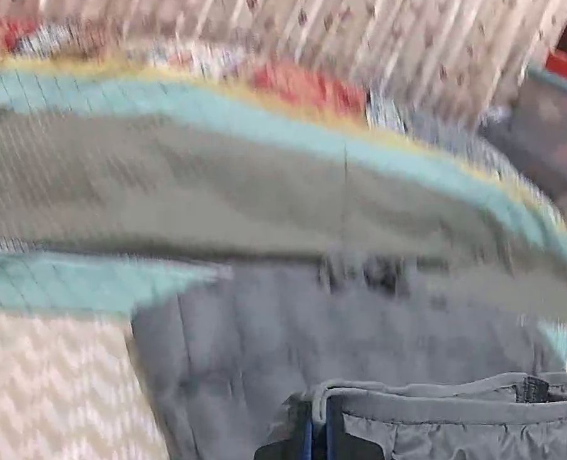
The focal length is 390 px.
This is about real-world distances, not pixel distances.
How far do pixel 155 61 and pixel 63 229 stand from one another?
32.6 centimetres

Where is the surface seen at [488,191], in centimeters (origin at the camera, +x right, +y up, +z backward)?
(39.5, 9.2, -68.0)

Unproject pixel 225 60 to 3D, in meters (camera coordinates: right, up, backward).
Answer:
(-0.107, 0.313, -0.650)

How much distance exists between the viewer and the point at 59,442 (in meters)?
0.233

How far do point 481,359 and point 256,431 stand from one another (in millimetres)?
280

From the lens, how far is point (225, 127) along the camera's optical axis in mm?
558

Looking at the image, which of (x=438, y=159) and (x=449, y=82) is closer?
(x=438, y=159)

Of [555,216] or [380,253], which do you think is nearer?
[380,253]

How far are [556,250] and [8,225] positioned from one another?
41.15 inches

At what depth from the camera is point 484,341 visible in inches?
15.62

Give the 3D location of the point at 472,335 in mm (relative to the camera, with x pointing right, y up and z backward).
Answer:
(221, -116, -399)

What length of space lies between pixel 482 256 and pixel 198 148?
21.34 inches

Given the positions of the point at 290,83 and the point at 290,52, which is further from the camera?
the point at 290,52

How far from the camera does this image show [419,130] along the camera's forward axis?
0.761 m

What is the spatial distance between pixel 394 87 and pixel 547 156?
0.599 meters

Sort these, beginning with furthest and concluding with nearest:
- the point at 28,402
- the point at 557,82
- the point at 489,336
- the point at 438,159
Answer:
1. the point at 557,82
2. the point at 438,159
3. the point at 489,336
4. the point at 28,402

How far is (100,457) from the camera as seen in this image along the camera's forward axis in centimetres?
23.3

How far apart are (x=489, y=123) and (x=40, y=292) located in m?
1.565

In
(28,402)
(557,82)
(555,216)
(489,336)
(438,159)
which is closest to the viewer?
(28,402)

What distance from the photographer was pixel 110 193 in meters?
0.456

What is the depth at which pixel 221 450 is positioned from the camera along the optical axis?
218 millimetres

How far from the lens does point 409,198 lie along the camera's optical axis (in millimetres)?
605

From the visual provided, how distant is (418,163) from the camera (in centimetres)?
64.5
